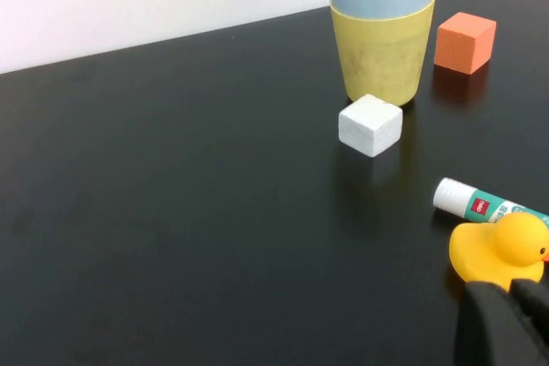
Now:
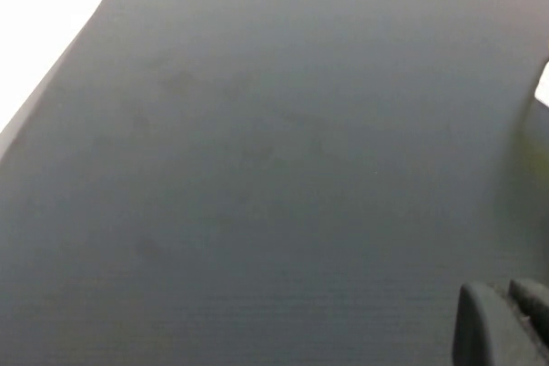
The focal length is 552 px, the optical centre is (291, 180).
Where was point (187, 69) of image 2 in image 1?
[24, 203]
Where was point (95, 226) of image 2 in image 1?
out of view
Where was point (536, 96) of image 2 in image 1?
[340, 140]
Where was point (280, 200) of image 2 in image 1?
[140, 316]
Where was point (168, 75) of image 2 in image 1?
[7, 214]
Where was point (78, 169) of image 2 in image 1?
out of view
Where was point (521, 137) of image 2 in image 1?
[333, 185]
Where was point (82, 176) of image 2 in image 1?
out of view
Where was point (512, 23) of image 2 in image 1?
[311, 70]
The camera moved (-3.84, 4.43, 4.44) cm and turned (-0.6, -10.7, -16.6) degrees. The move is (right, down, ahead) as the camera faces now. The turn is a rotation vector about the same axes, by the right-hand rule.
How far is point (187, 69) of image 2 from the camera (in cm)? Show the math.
Match in image 1: (24, 203)
Lens distortion: small
Corrected for the turn = (24, 203) rotated by (0.6, 10.7, 16.6) degrees = (146, 138)
Shift in y = 138 - 69 = 69 px
Pixels from centre = 138 - 180 = -42 px
Depth = (focal length * move down - pixels from centre * move ahead) / shift = (552 * 4.43 - (-42) * 4.44) / 69 = (2445.36 - (-186.48)) / 69 = 2631.84 / 69 = 38.1 cm
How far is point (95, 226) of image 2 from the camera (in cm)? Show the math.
Match in image 1: out of view, so can't triangulate
Depth ~ 26.3 cm
